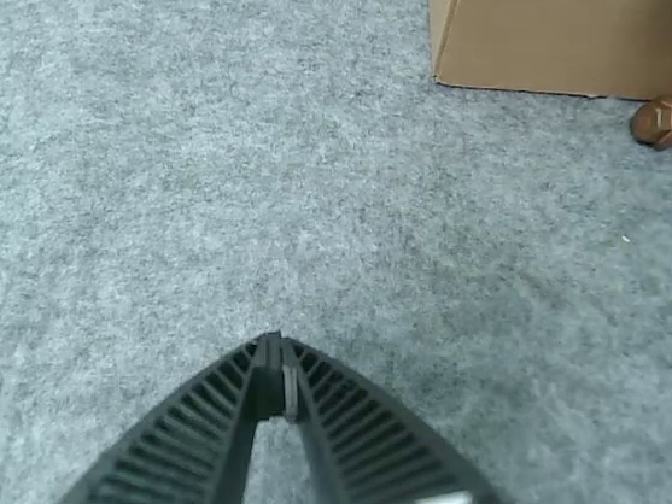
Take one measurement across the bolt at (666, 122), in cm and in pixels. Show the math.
True size ≈ 1.9 cm
Opposite edges: (666, 97), (666, 147)
Size in the image = 147 − 97 = 50 px
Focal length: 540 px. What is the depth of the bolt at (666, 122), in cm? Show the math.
Depth = focal length × true size / size in the image = 540 × 1.9 / 50 = 20.5 cm
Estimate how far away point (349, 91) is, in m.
0.24
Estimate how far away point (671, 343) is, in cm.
18.2
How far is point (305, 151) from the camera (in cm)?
21.9
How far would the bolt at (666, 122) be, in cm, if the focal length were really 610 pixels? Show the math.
Depth = focal length × true size / size in the image = 610 × 1.9 / 50 = 23.2 cm
